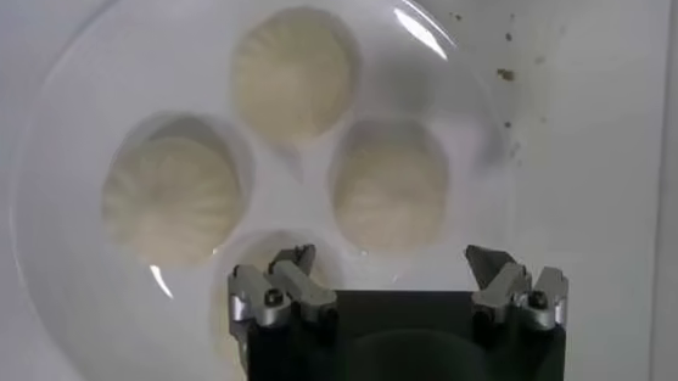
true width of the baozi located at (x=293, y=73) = 9.4 cm
